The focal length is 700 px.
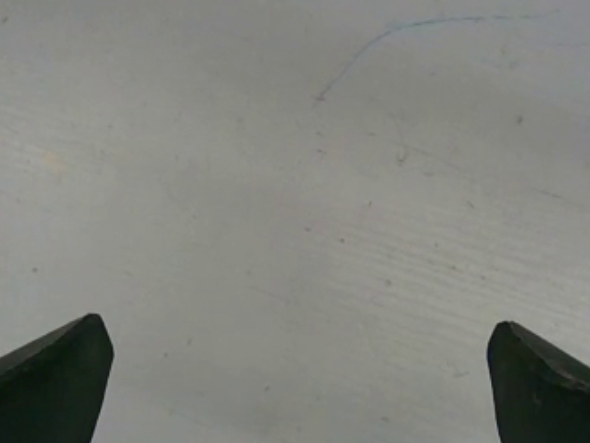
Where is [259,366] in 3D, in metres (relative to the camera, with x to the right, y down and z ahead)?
(-0.013, 0.055, 0.262)

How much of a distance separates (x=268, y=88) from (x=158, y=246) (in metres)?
0.08

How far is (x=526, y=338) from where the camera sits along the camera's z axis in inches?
5.12

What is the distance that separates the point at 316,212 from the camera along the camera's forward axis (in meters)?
0.27

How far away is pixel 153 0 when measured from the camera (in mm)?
302

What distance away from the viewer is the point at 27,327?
0.918 ft

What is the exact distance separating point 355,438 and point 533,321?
77 millimetres

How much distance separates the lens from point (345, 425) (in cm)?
25.3

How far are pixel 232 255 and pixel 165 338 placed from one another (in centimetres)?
4.1

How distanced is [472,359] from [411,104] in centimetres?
10.0

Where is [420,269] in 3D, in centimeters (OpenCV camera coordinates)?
(4.7, 1.8, 26.0)

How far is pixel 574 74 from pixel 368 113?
8.0cm

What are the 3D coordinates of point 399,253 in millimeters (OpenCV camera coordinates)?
(39, 12, 263)

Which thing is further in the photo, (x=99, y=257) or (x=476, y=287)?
(x=99, y=257)

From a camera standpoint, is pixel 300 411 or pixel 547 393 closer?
pixel 547 393

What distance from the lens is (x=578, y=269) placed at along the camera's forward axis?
0.25m

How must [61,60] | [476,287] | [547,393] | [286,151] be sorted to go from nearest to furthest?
[547,393], [476,287], [286,151], [61,60]

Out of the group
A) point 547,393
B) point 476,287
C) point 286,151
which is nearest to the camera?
point 547,393

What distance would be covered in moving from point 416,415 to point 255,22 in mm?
168

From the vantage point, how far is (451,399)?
24.9 cm

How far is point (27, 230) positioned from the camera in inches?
11.36

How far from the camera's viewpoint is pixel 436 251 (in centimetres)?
26.1

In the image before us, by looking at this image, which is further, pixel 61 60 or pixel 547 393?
pixel 61 60
